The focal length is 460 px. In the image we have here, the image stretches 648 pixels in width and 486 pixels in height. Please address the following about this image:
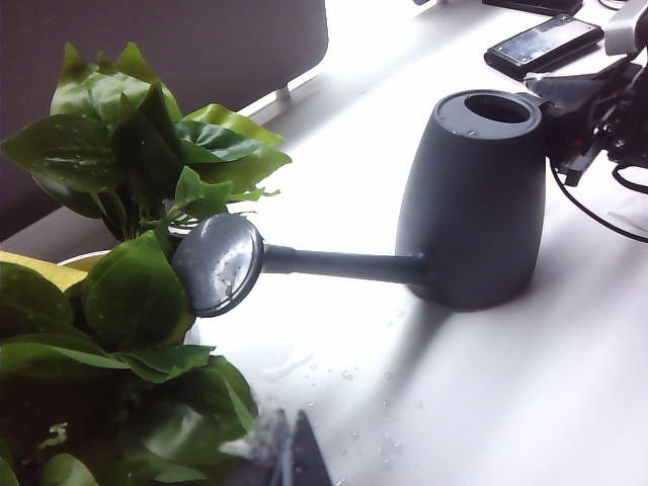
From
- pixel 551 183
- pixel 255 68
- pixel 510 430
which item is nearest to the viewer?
pixel 510 430

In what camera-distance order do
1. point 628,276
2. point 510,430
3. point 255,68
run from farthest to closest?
1. point 255,68
2. point 628,276
3. point 510,430

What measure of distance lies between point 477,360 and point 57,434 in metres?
0.33

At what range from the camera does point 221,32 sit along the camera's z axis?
22.82 inches

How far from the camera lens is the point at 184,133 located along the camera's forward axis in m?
0.29

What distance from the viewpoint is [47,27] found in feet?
1.46

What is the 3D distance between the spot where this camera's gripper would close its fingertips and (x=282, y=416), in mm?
318

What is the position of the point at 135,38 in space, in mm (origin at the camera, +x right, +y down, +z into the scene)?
(-218, -227, 510)

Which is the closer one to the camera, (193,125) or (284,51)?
(193,125)

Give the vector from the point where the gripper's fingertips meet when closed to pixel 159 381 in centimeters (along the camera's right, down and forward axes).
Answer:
(-5.6, 1.4, 8.0)

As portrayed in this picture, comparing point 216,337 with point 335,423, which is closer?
point 335,423

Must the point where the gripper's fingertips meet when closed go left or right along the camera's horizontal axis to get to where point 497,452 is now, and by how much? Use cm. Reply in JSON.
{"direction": "right", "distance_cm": 13.5}

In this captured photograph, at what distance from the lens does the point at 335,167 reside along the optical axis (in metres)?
0.60

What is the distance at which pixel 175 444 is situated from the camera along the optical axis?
0.603 ft

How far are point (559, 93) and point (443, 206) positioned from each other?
16.3 cm

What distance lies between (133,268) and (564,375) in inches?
13.74

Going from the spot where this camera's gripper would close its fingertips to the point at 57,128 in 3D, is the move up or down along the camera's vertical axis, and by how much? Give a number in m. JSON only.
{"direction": "up", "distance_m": 0.101}

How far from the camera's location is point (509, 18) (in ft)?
2.65

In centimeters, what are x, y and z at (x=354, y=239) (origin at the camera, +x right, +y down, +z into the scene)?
(2.5, -0.5, 51.4)

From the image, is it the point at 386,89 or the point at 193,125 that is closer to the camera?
the point at 193,125

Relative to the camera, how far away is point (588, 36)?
709 mm

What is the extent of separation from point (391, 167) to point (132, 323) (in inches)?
17.07

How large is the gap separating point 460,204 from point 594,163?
0.935ft

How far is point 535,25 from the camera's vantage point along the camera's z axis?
73.3 cm

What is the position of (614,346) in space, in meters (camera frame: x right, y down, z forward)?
(0.242, 0.088, 0.396)

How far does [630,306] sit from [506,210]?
0.16 metres

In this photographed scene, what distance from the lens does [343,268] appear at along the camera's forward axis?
0.33m
